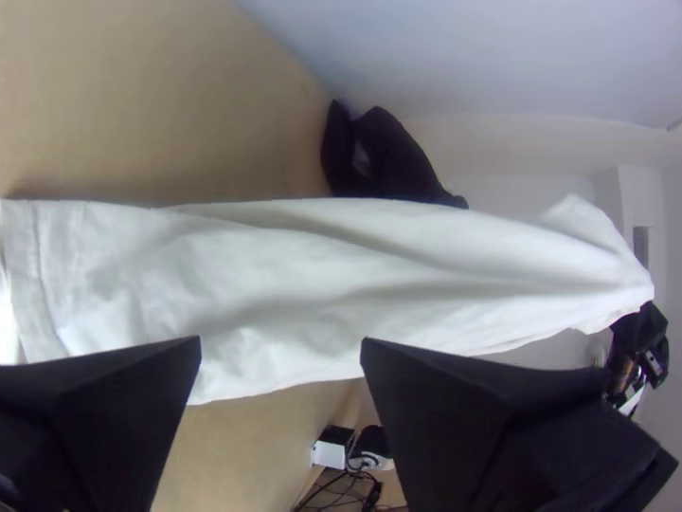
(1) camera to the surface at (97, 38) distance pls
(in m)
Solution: 0.146 metres
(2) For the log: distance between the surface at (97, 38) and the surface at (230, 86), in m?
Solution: 0.168 metres
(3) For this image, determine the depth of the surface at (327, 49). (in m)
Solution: 0.602 metres
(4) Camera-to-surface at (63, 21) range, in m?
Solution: 0.115 metres
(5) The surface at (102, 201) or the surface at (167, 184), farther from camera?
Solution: The surface at (167, 184)
